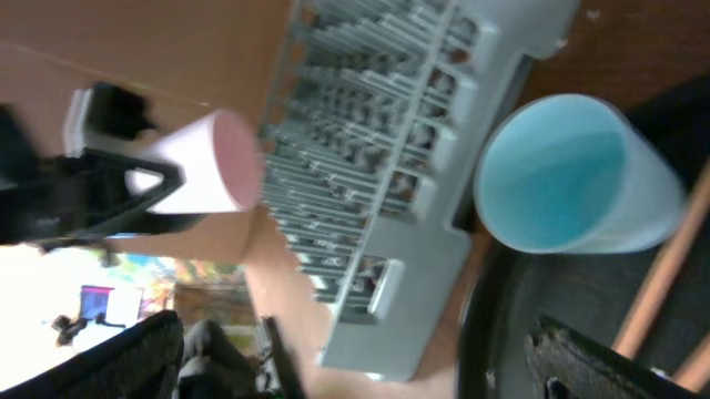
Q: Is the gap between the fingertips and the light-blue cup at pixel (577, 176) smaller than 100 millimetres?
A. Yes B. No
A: B
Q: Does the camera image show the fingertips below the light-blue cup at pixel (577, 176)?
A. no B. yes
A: B
